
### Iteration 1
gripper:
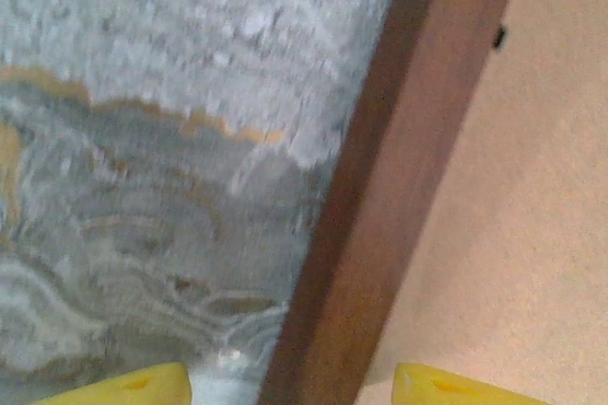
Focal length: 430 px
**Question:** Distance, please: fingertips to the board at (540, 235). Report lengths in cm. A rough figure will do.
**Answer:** approximately 7 centimetres


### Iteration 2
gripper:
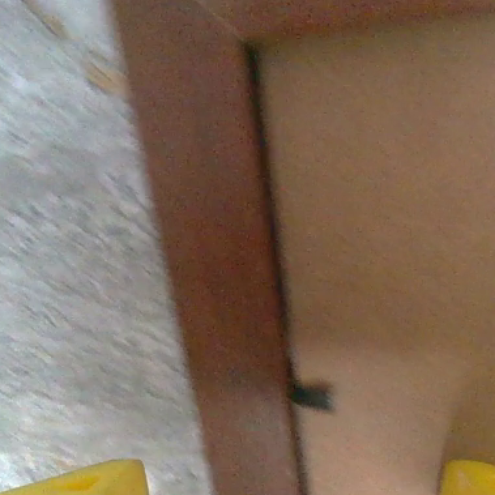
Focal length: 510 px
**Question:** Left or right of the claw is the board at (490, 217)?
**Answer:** right

